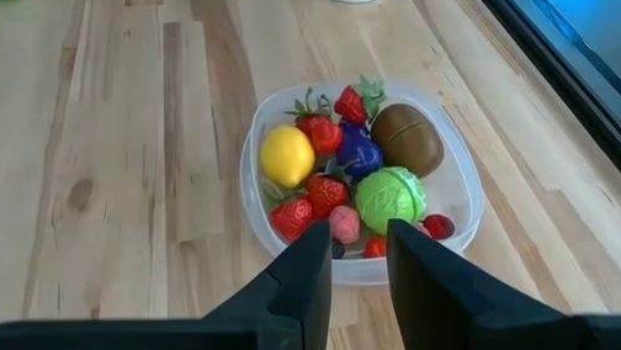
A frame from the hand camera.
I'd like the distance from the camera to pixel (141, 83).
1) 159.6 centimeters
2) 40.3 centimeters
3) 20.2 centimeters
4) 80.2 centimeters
2
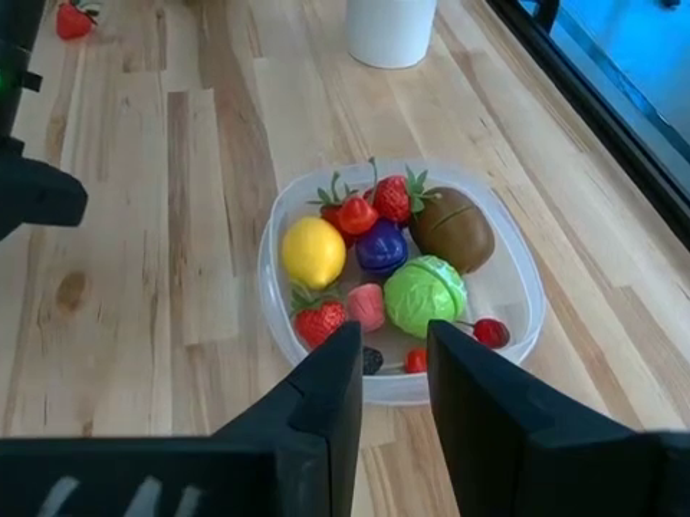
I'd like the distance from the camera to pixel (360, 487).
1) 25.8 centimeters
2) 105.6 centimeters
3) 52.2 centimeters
1
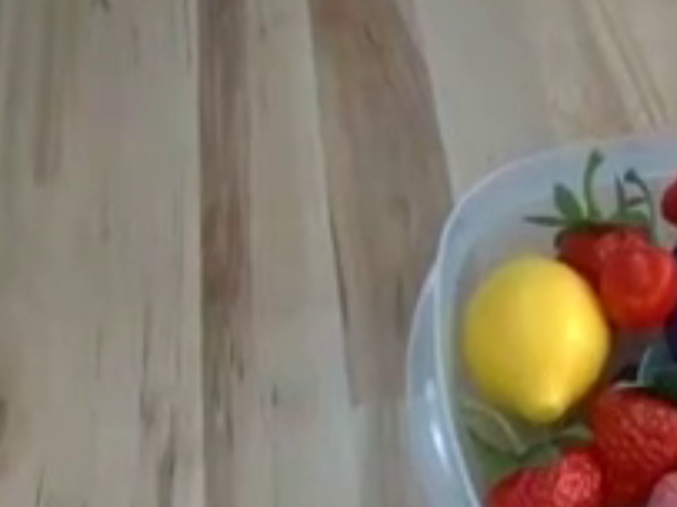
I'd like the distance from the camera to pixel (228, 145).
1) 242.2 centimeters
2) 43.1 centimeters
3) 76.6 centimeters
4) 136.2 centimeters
2
